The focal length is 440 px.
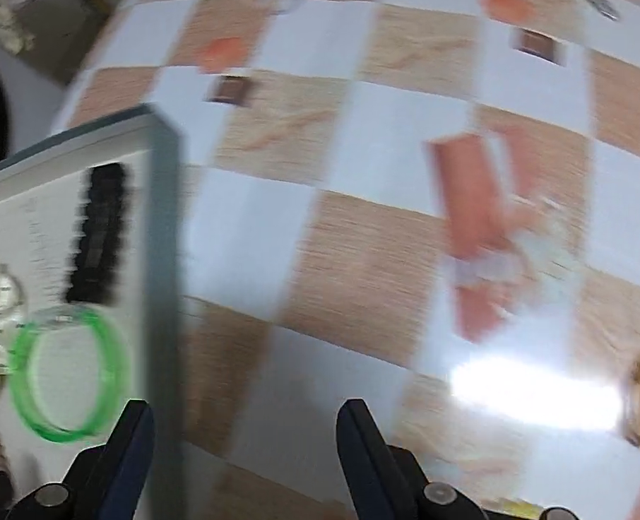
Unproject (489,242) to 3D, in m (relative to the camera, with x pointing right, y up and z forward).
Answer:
(0.076, 0.009, 0.183)

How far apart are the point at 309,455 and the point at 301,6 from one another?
25.4 centimetres

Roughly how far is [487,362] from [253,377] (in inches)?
4.04

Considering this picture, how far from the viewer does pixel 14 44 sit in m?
0.630

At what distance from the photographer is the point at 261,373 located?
188 millimetres

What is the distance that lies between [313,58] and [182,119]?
8.3 centimetres

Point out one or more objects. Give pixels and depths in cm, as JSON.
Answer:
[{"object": "table", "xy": [396, 258], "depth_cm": 19.0}]

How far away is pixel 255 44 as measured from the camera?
0.240 meters

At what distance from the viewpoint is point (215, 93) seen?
236mm

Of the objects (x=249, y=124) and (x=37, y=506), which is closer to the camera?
(x=37, y=506)

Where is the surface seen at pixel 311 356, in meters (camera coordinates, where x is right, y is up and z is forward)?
(-0.003, -0.042, 0.186)

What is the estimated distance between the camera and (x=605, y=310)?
163 millimetres

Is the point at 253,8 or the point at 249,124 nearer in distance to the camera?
the point at 249,124

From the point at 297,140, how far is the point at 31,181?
179 mm

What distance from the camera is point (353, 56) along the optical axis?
0.224m

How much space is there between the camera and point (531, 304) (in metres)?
0.172

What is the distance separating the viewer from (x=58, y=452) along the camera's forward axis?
0.190 meters
